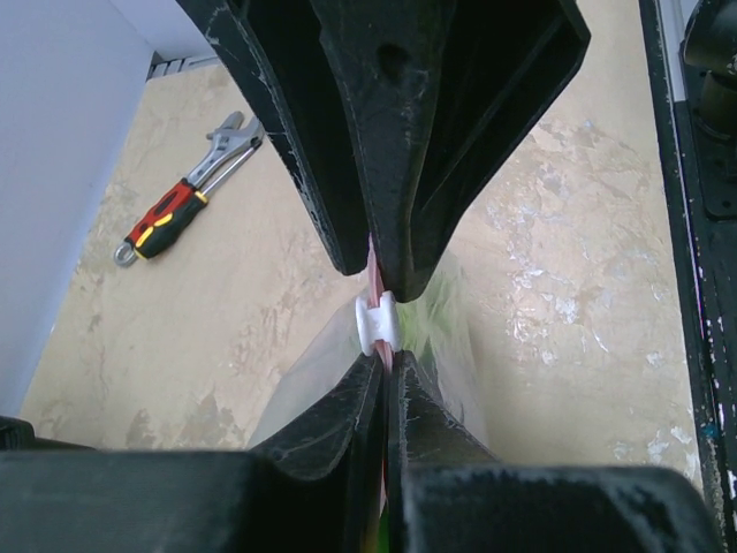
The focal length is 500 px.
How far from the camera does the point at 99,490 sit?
35 millimetres

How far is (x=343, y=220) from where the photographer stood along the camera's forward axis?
129 mm

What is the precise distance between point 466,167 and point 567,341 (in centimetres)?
31.9

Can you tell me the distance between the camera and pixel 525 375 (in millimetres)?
401

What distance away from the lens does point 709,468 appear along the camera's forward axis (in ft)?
1.062

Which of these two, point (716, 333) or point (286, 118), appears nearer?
point (286, 118)

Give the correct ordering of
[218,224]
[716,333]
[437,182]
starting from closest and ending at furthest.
[437,182] < [716,333] < [218,224]

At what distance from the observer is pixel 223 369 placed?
0.523 m

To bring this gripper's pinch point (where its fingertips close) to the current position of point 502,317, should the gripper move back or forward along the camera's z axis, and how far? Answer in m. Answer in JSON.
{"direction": "forward", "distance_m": 0.280}

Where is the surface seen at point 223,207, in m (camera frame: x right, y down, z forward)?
(-0.173, -0.083, 0.620)

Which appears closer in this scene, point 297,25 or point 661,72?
point 297,25

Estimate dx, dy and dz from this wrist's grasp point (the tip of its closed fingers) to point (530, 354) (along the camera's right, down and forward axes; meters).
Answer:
(0.129, 0.040, 0.258)

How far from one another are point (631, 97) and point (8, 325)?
29.28 inches

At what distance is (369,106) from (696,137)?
0.447 m

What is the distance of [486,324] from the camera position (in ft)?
1.419

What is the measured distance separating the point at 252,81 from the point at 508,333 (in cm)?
36.2

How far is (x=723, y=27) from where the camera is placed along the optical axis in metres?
0.310

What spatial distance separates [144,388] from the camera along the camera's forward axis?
55.4 cm

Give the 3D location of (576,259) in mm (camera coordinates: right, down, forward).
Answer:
(184, -15, 423)

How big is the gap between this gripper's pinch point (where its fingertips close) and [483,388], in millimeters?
286

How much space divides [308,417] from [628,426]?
344 millimetres

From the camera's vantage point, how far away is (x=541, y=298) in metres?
0.421

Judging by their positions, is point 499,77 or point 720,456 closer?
point 499,77

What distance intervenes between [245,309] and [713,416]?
0.438 meters

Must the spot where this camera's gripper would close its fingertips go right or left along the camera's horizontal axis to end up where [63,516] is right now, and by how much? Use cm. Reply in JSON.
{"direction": "left", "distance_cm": 2.7}

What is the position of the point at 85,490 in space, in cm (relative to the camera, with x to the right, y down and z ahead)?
(-1.9, 1.4, 3.5)

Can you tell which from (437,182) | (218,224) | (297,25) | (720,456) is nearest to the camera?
(297,25)
